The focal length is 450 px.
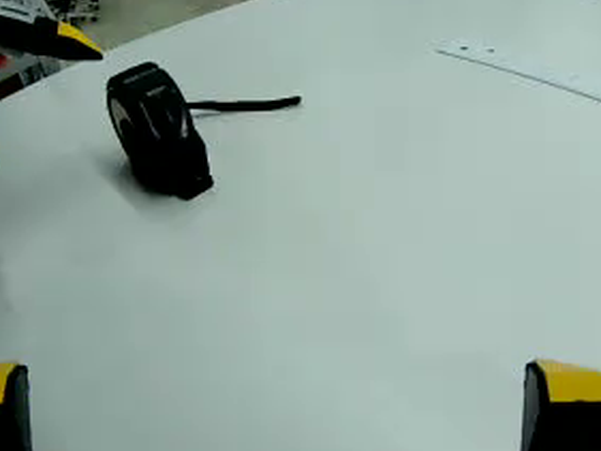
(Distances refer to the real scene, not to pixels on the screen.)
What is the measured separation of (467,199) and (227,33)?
484mm

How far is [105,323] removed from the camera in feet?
0.807

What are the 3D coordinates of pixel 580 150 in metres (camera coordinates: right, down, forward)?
(0.237, -0.054, 0.325)

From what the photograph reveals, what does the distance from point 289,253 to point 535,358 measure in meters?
0.157

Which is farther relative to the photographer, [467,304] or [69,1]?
[69,1]

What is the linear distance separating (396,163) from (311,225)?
0.303 ft

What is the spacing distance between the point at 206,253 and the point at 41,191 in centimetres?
18.8

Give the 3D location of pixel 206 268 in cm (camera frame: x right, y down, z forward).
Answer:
(-5.8, 2.7, 27.5)

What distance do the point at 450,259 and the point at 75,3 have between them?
4.778m

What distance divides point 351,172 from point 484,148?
0.371 feet

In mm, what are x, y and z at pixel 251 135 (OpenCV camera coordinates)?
(-43, -79, 391)

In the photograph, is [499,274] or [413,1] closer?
[499,274]

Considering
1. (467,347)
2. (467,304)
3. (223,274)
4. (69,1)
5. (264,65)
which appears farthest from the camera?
(69,1)

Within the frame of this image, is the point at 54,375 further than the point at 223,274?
No

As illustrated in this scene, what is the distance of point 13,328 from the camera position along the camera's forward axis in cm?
24.2

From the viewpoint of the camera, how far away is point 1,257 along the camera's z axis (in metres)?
0.292

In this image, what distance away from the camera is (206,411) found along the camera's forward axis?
0.203 meters

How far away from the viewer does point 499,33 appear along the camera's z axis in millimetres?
541

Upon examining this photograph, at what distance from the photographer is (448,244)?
0.270 m

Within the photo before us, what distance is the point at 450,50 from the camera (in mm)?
505

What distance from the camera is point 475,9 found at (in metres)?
0.629

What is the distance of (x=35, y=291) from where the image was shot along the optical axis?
0.873 ft

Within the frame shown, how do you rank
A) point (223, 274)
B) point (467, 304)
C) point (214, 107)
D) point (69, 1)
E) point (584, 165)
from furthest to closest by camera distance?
point (69, 1)
point (214, 107)
point (584, 165)
point (223, 274)
point (467, 304)
